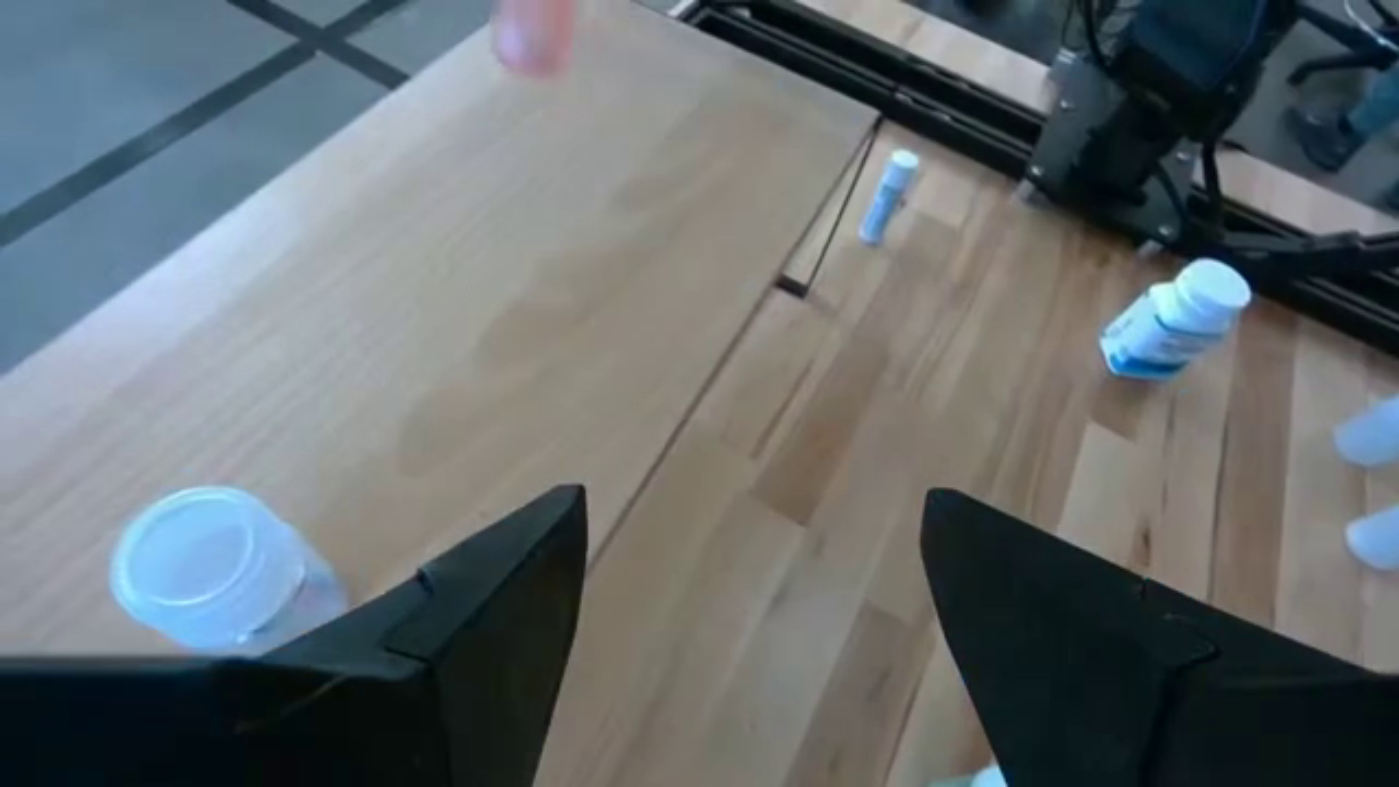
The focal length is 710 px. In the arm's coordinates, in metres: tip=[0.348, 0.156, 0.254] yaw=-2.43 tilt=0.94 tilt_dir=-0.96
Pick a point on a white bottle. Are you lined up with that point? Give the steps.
White bottle: pixel (1177, 320)
Where the gripper would land, going straight down: (654, 751)
Error right in the image ~ 0.313 m
Error up in the image ~ 0.241 m
Image right, in the arm's axes = (cos(yaw), sin(yaw)) = (cos(-2.43), sin(-2.43)) = (-0.757, -0.653)
Image up, in the arm's axes = (-sin(yaw), cos(yaw)) = (0.653, -0.757)
Move = error right * image right + error up * image up = 0.313 * (-0.757, -0.653) + 0.241 * (0.653, -0.757) = (-0.080, -0.387) m
New position = tip + move = (0.348, 0.156) + (-0.080, -0.387) = (0.268, -0.231) m
Distance to move = sqrt((-0.080)**2 + (-0.387)**2) = 0.395 m
Lined up (within 0.02 m)? 0.395 >= 0.02, so no
